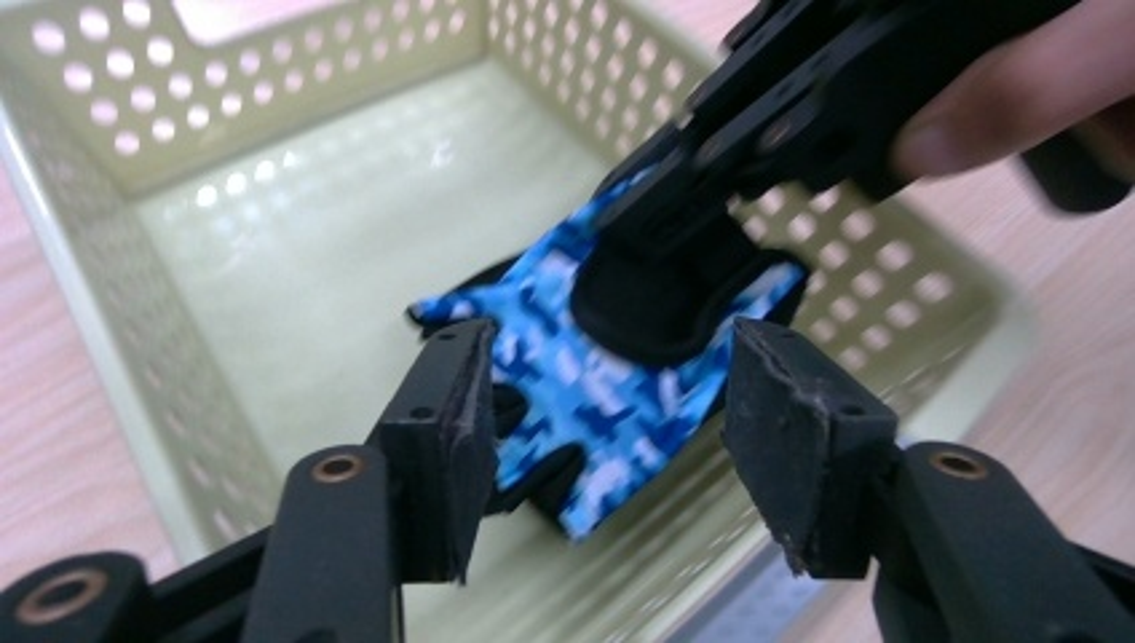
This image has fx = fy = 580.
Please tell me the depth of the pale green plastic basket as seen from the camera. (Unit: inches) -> 9.9 inches
